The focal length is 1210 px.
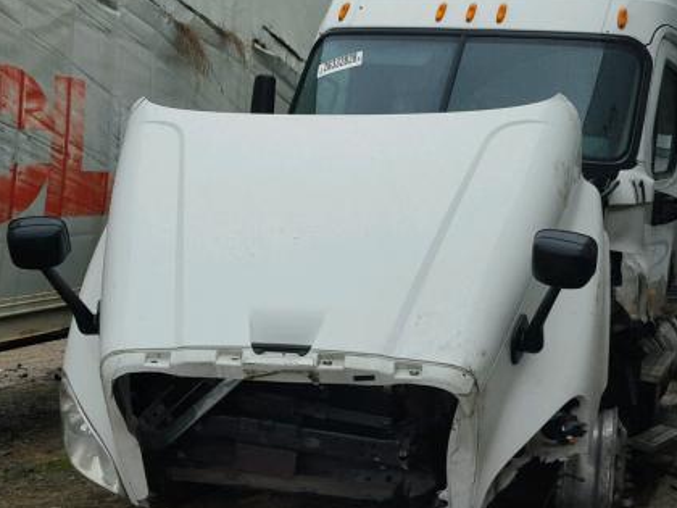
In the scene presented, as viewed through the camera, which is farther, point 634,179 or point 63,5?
point 63,5

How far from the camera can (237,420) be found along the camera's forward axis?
503 centimetres

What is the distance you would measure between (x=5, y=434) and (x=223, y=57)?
323 cm

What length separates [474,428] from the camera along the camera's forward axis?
4583 mm

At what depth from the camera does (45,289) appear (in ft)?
25.9

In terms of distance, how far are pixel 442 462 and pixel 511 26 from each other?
276cm

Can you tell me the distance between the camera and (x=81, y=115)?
26.0 ft

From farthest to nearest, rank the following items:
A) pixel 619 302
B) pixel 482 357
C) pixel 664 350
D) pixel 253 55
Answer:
pixel 253 55 → pixel 664 350 → pixel 619 302 → pixel 482 357

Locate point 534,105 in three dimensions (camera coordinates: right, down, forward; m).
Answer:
(0.88, -0.67, 5.43)

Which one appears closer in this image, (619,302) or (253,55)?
(619,302)

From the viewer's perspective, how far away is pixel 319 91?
6856mm

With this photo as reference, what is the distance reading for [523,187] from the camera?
5.07 metres

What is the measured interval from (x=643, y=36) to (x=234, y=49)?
12.5 ft

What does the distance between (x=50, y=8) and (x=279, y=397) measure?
374 cm

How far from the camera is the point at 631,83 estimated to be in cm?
649

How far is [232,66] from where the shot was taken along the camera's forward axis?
31.2 feet

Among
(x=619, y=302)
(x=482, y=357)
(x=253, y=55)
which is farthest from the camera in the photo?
(x=253, y=55)

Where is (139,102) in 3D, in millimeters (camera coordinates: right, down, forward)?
(-967, -737, 5920)

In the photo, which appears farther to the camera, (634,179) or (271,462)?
(634,179)

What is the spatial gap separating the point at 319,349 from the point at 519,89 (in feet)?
8.03

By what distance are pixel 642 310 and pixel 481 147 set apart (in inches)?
66.5

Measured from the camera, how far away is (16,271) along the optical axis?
7514 mm

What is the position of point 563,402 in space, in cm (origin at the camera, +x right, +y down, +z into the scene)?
(91, 60, 488)
